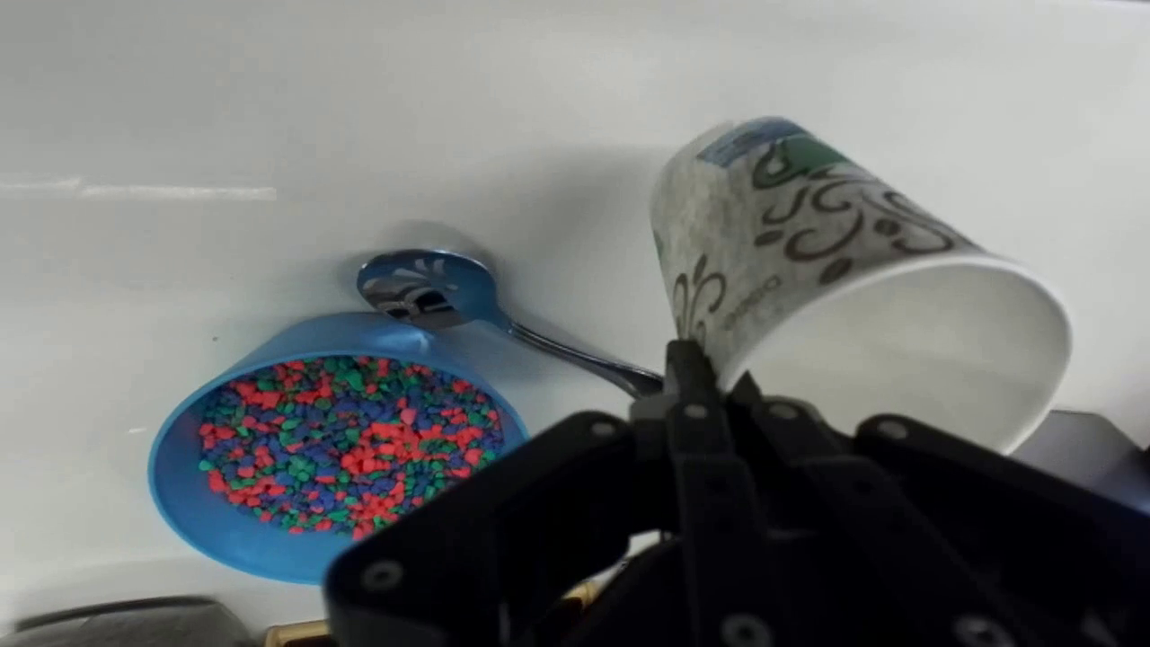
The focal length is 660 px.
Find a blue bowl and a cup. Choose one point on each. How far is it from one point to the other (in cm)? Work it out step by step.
Blue bowl: at (225, 533), depth ≈ 33.7 cm
Cup: at (836, 295), depth ≈ 12.6 cm
Difference in the image plane ≈ 25.5 cm
Depth difference = 33.7 − 12.6 = 21.1 cm
Total distance = √(difference in the image plane² + depth difference²) = √(25.5² + 21.1²) = 33.1 cm
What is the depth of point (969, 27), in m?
0.306
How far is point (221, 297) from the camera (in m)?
0.317
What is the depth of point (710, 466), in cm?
10.2
